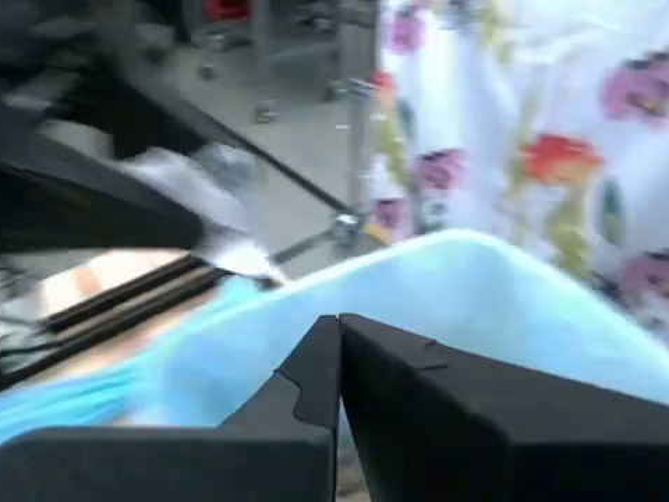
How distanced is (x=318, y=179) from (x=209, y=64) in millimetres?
2229

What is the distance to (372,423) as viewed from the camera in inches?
2.58

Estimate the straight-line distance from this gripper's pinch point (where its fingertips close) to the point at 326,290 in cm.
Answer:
13.9

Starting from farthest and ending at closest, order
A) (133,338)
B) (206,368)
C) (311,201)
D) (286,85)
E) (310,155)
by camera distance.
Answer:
1. (286,85)
2. (310,155)
3. (311,201)
4. (133,338)
5. (206,368)

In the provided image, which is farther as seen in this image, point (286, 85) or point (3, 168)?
point (286, 85)

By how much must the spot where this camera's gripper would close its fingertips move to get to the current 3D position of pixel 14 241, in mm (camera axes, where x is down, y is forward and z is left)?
(-22, 24, 102)

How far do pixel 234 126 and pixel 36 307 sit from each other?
2.598 metres

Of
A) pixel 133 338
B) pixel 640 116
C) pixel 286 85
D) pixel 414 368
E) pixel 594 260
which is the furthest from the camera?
pixel 286 85

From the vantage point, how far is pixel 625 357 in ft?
0.719

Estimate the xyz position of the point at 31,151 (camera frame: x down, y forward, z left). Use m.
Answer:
(-0.029, 0.124, 0.089)

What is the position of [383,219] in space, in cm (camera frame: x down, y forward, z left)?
(-11.2, 164.8, -17.2)

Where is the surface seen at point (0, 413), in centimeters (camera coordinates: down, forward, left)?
(17.2, 44.3, 35.4)

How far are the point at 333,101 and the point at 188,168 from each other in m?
3.324

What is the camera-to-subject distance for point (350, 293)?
255 mm

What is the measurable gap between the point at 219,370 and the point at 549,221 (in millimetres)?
1095

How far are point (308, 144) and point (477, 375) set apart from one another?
282.1cm

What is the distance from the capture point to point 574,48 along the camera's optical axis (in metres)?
0.939

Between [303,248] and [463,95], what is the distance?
3.349 feet

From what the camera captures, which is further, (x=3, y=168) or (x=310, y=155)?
(x=310, y=155)

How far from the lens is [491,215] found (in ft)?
4.214

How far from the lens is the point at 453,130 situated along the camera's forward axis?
1.263 meters

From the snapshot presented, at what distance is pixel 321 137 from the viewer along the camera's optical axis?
2877 mm

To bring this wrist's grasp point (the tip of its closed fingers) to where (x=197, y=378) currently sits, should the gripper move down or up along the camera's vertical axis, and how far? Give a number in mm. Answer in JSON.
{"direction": "down", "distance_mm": 43}

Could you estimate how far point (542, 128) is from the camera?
106.4 cm

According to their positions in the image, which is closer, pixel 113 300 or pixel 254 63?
pixel 113 300

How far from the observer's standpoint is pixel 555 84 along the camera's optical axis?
39.32 inches

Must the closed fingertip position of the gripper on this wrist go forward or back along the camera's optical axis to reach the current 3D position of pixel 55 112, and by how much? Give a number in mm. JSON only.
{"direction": "forward", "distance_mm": 44}
